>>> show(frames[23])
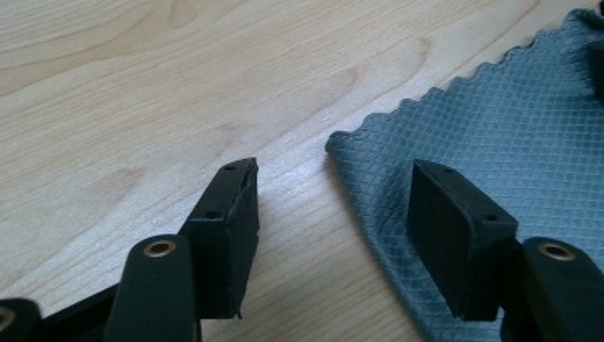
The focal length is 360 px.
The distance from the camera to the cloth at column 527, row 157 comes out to 121 mm.
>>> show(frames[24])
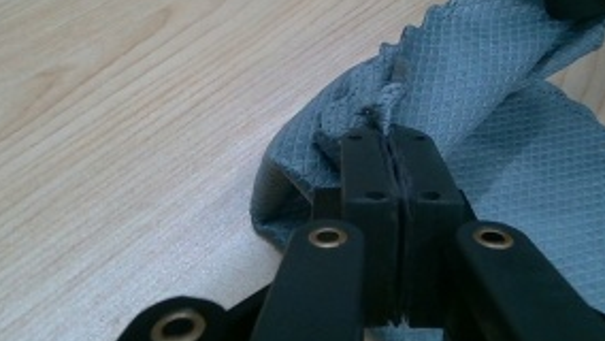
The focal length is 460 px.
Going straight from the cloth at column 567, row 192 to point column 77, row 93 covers 172 mm.
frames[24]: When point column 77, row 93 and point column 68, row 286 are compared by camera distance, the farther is point column 77, row 93.
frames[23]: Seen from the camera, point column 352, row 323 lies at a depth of 100 mm.
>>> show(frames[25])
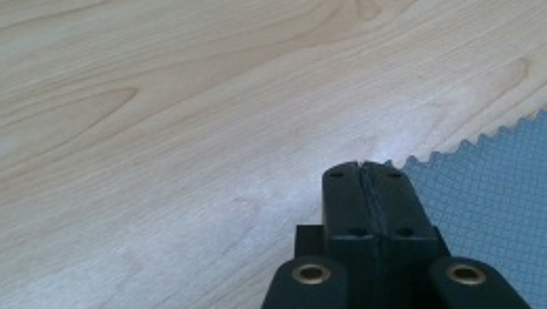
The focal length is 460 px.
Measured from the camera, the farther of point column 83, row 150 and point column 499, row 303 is point column 83, row 150.
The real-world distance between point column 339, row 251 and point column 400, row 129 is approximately 104 mm.
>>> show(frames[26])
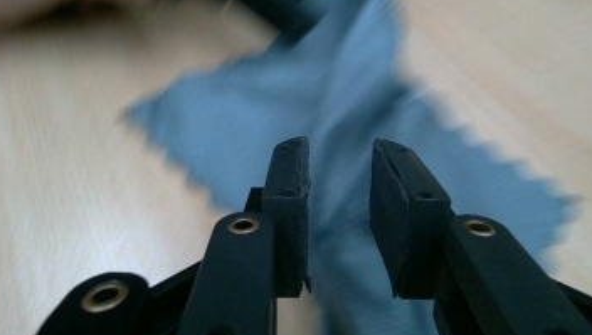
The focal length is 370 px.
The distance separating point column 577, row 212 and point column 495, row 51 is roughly 95 mm.
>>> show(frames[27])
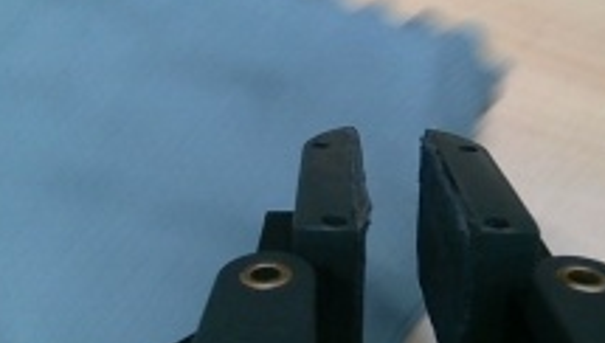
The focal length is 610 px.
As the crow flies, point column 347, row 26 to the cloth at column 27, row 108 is 82 mm.
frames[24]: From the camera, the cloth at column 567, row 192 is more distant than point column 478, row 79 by 33 mm.
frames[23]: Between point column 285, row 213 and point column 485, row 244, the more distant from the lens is point column 285, row 213.
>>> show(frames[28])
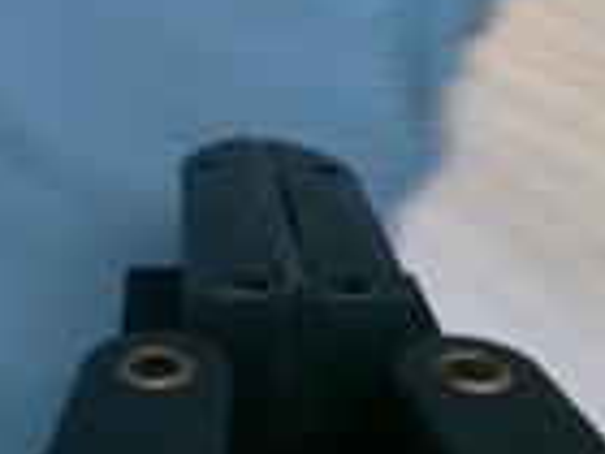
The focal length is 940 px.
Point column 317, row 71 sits 127 mm from the camera.
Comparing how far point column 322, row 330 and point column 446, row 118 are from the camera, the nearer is point column 322, row 330.
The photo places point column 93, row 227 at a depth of 111 mm.
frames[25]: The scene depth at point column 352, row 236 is 81 mm.
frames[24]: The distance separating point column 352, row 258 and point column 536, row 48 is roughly 93 mm.
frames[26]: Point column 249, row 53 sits 185 mm from the camera.
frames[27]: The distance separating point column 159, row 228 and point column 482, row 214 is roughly 79 mm.
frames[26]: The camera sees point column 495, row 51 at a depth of 192 mm.
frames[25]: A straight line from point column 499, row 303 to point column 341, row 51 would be 145 mm long.
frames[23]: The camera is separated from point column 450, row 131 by 107 mm.
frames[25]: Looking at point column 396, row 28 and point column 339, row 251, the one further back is point column 396, row 28.
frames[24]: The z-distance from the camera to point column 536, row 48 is 123 mm.
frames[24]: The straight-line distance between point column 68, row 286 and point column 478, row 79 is 124 mm.
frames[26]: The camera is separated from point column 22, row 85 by 171 mm.
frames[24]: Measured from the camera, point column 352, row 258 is 67 mm away.
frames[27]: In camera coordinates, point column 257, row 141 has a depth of 143 mm.
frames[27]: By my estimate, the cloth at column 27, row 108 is 152 mm from the camera.
